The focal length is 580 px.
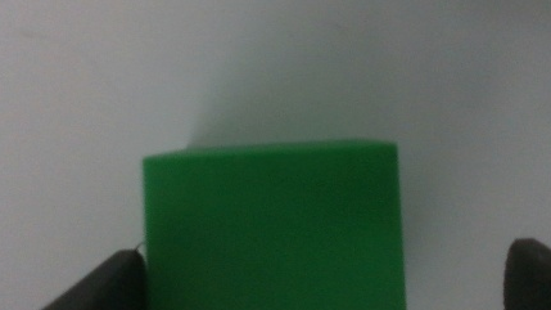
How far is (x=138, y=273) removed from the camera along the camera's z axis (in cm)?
11.4

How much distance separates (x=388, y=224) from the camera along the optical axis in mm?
118

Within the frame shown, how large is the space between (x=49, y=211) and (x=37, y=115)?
0.094 feet

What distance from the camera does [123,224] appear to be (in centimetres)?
17.6

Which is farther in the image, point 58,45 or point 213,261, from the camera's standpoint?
point 58,45

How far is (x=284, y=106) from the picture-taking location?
176mm

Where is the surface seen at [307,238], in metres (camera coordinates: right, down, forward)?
(0.006, 0.017, 0.115)

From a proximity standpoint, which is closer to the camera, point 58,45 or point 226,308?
point 226,308

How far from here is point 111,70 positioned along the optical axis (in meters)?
0.176

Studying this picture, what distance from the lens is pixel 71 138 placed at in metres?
0.176

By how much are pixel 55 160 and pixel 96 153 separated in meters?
0.012

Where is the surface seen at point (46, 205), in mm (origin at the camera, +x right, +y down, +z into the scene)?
(-67, 15, 176)

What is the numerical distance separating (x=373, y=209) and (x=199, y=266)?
0.036 m

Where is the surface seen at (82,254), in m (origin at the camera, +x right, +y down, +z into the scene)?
(-0.057, 0.029, 0.176)

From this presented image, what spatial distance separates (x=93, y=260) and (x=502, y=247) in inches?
4.86

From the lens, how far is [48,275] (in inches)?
6.93

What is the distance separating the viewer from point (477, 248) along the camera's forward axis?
0.578 ft

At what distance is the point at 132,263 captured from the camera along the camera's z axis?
112 mm

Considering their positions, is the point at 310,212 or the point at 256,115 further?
the point at 256,115

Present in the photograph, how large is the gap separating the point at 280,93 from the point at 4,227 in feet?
0.294

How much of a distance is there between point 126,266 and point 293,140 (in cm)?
7.8
